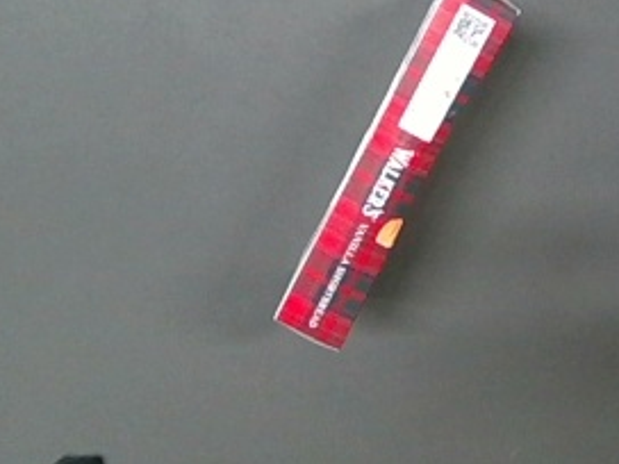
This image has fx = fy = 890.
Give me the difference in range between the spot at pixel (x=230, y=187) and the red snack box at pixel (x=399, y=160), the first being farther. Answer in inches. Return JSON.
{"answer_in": 3.8}

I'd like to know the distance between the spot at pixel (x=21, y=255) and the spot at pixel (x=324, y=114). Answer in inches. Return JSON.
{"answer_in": 8.4}

